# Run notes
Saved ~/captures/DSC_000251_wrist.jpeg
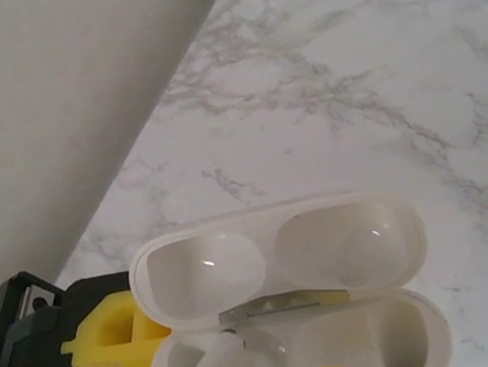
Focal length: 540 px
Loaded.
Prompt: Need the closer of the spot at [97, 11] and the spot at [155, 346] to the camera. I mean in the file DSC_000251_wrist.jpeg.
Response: spot at [155, 346]

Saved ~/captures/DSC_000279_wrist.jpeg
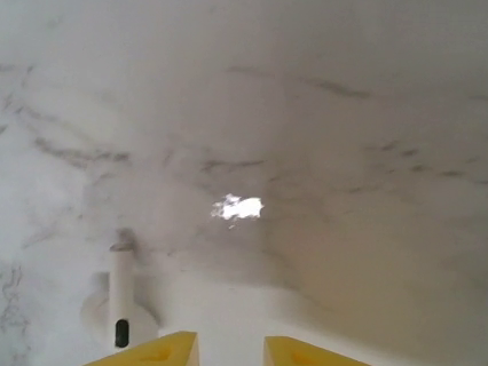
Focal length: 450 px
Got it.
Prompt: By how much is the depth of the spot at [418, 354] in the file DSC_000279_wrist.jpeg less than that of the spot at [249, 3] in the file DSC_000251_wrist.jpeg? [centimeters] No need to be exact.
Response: 63

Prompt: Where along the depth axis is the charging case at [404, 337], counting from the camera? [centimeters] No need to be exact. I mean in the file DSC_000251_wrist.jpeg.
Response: 10

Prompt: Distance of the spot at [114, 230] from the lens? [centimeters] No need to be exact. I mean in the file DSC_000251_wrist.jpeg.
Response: 66

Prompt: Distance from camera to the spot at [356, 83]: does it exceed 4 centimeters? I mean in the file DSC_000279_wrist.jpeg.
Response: yes

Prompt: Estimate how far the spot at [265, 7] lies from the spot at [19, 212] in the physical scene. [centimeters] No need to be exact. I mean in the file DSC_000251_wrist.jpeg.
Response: 42

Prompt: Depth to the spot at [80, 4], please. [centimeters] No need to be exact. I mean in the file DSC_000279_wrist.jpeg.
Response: 9

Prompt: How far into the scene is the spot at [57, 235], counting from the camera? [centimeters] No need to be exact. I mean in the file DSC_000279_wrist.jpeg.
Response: 13

